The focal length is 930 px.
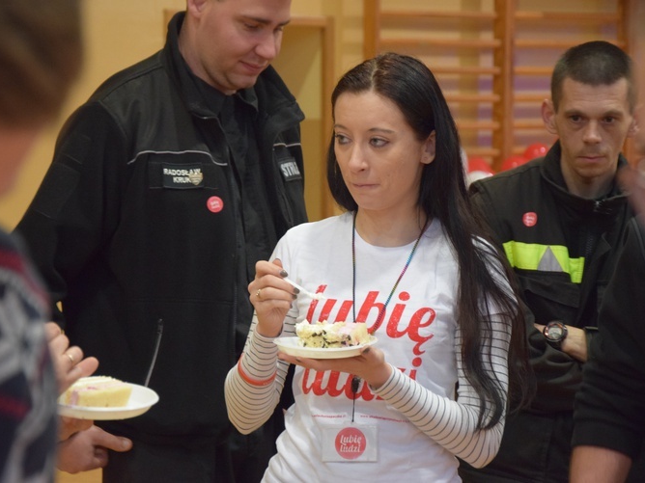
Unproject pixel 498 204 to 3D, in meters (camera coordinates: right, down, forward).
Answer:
(0.65, -0.13, 3.43)

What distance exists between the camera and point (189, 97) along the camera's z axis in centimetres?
291

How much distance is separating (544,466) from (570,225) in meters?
0.86

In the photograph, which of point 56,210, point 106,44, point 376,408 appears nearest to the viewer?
point 376,408

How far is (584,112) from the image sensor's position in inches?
139

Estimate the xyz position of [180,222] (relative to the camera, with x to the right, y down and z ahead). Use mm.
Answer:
(-432, -59, 2819)

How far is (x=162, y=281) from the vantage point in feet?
9.14

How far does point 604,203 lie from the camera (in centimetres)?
330

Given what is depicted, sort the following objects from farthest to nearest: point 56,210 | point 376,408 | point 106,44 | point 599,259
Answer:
point 106,44 → point 599,259 → point 56,210 → point 376,408

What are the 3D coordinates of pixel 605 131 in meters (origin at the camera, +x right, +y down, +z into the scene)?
(1.06, -0.41, 3.50)

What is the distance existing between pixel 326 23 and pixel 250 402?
4496 mm

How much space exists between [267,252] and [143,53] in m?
3.38

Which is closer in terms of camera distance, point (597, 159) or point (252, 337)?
point (252, 337)

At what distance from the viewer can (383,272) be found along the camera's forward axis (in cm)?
238

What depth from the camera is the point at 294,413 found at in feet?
7.67

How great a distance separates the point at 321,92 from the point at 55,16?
600cm

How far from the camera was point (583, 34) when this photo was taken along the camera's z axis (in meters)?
7.17

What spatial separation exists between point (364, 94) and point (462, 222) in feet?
1.40

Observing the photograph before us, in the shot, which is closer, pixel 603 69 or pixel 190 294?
pixel 190 294

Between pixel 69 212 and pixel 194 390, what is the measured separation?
0.64 m

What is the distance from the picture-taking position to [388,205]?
247 cm

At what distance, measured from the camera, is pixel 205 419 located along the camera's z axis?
275 cm

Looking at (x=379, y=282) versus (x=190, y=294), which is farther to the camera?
(x=190, y=294)
